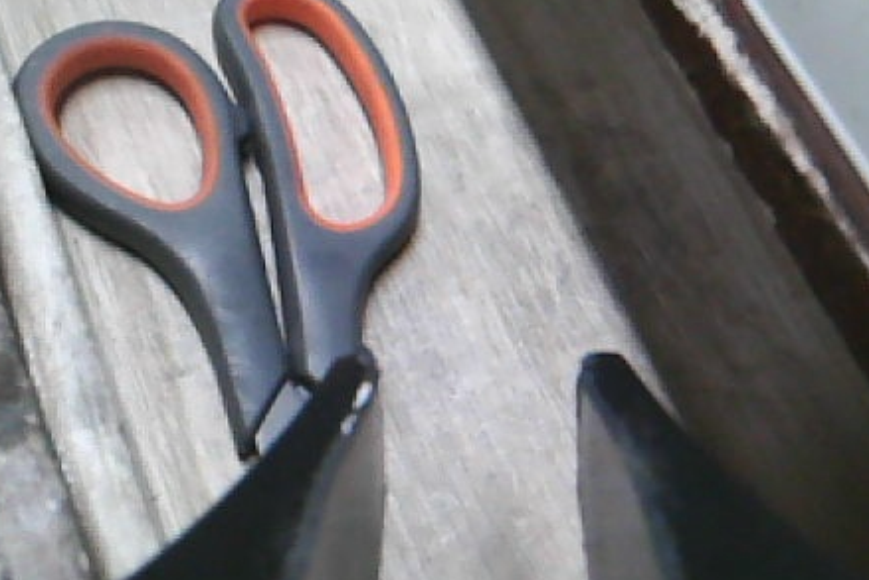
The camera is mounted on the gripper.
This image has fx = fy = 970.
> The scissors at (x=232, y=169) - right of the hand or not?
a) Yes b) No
b
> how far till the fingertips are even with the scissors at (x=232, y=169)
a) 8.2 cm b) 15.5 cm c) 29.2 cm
a
